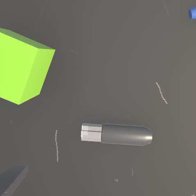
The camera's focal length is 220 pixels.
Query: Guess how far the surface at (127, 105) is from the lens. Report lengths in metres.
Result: About 0.17m
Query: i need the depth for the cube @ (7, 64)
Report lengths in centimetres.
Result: About 13cm
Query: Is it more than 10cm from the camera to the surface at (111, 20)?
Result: Yes
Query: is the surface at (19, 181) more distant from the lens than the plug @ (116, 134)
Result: No
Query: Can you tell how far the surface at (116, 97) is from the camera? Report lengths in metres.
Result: About 0.17m
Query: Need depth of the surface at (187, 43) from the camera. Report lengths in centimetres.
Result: About 16cm
